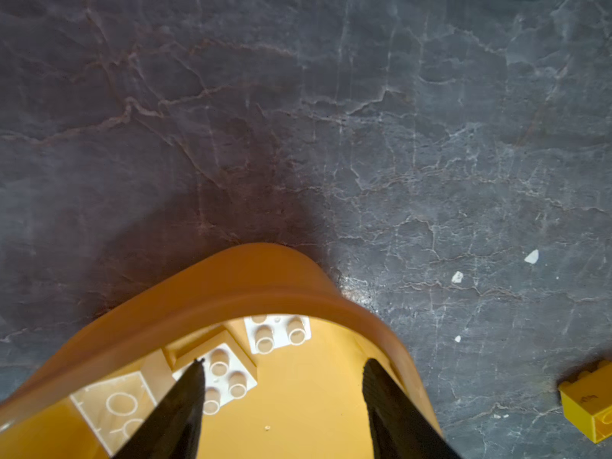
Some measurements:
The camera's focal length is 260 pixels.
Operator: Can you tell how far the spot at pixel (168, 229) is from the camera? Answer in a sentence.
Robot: The z-distance from the camera to the spot at pixel (168, 229) is 11 cm.
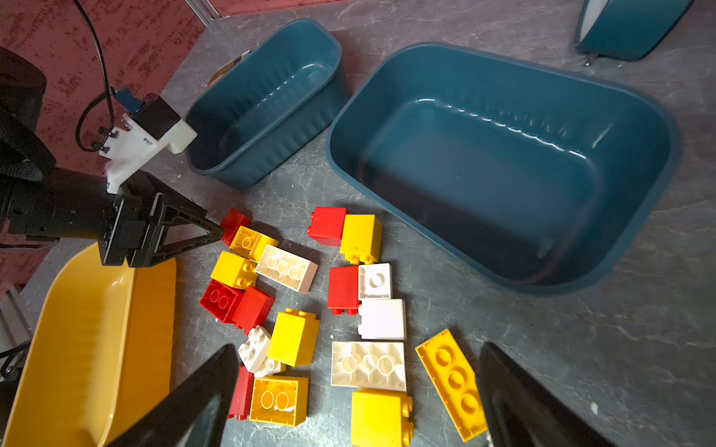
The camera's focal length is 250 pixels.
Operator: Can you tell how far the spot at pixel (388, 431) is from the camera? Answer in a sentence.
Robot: The z-distance from the camera to the spot at pixel (388, 431) is 18 cm.
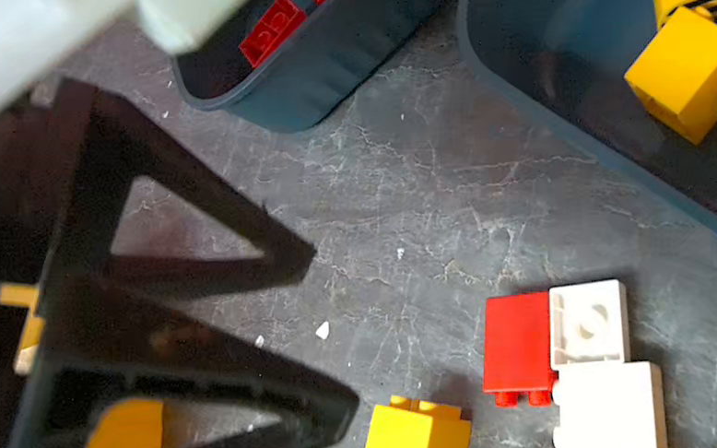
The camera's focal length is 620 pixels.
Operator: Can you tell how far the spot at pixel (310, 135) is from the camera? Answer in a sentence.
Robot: The z-distance from the camera to the spot at pixel (310, 135) is 43 cm.
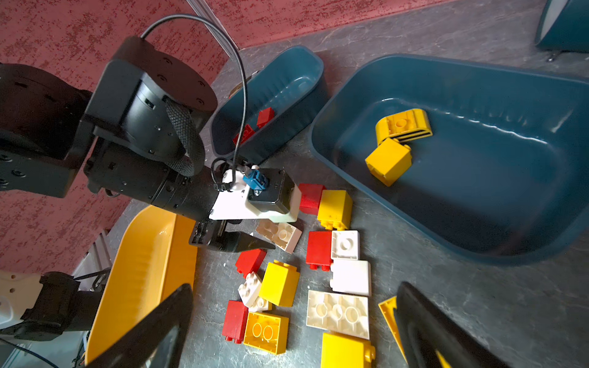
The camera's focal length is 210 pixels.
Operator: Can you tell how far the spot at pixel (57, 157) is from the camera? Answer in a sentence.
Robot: The z-distance from the camera to the spot at pixel (57, 157) is 15 cm.
